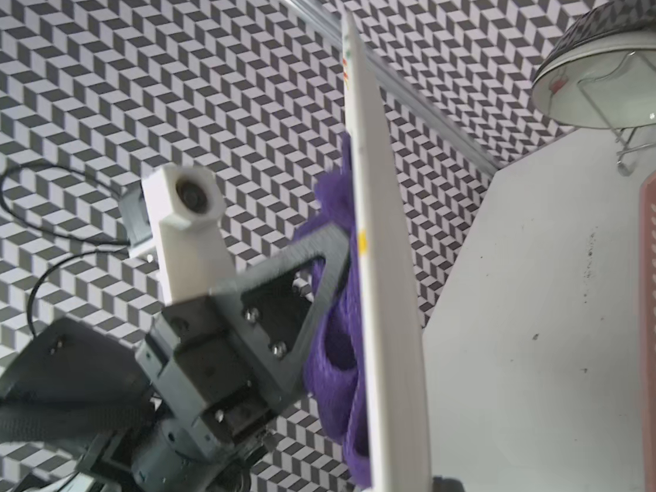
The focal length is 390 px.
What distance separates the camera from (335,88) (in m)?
0.814

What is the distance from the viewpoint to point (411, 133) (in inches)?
32.86

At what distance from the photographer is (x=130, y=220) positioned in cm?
23.8

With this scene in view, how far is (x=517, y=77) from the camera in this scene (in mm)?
642

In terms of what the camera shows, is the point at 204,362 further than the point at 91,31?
No

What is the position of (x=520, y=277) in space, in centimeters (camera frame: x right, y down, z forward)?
(27.4, 4.2, 52.1)

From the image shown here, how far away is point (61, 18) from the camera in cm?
70.7

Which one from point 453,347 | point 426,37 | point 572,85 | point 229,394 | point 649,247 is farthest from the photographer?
point 426,37

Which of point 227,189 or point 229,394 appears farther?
point 227,189

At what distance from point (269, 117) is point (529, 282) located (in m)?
0.540

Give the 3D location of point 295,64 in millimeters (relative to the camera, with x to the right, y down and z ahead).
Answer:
(-54, -325, 795)

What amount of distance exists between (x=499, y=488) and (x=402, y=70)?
703 millimetres

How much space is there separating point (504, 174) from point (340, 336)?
27.09 inches

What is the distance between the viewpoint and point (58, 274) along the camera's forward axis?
675 mm

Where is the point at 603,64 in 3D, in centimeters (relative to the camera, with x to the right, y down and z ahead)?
(29.3, -18.0, 38.7)

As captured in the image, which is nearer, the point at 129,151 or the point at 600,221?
the point at 600,221

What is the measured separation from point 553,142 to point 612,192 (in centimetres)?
22.3

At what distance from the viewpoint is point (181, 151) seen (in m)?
0.734

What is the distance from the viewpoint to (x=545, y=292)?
1.504ft

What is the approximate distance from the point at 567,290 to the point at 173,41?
73.1 cm

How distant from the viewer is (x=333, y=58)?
816mm

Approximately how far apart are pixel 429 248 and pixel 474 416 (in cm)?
40.7

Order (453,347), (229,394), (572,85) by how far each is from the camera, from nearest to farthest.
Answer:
(229,394) → (572,85) → (453,347)
